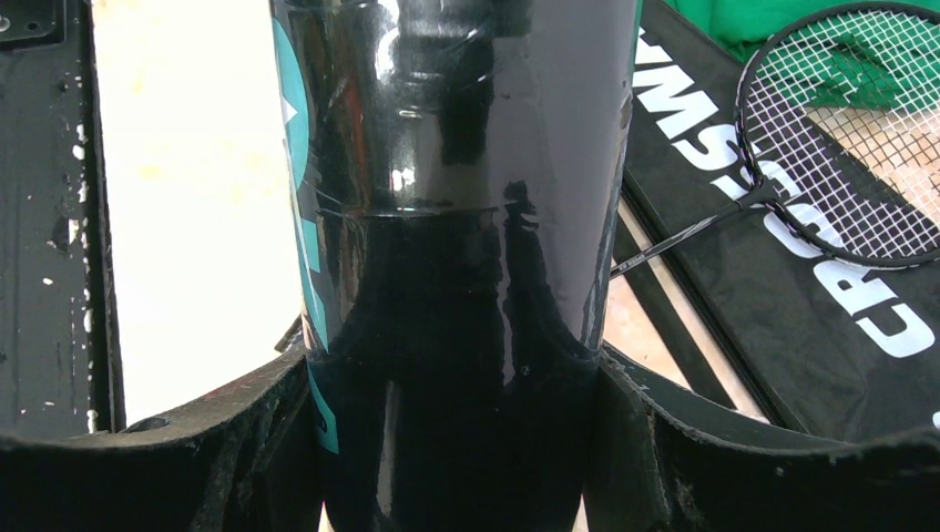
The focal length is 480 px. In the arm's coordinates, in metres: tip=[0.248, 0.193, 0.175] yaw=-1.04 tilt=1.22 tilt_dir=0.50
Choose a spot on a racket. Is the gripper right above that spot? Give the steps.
Racket: pixel (837, 100)
Spot straight below the gripper: (457, 335)
Gap right in the picture: about 0.299 m
Gap up in the picture: about 0.215 m
Picture right, in the arm's axes = (cos(yaw), sin(yaw)) = (cos(-1.04), sin(-1.04)) = (0.506, -0.862)
Picture up, in the arm's axes = (-sin(yaw), cos(yaw)) = (0.862, 0.506)
Move = gap right * picture right + gap up * picture up = 0.299 * (0.506, -0.862) + 0.215 * (0.862, 0.506) = (0.337, -0.149) m
New position = tip + move = (0.248, 0.193) + (0.337, -0.149) = (0.585, 0.044) m
Distance to move = sqrt(0.337^2 + (-0.149)^2) = 0.368 m
Lined up (within 0.02 m)? 0.368 >= 0.02, so no
